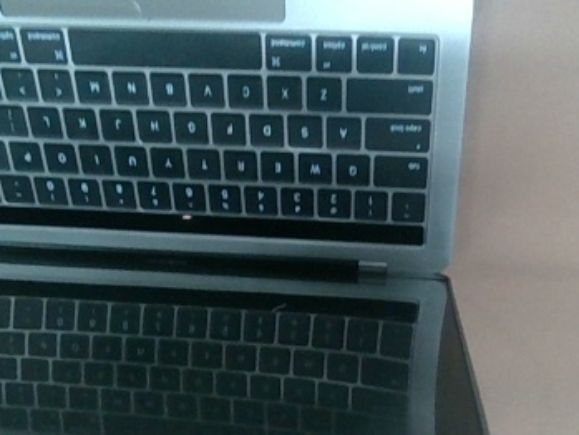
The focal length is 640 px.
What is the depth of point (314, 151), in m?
0.316
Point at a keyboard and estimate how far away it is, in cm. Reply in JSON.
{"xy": [196, 133], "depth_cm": 31.7}
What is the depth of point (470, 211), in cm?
33.0
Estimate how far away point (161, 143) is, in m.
0.321
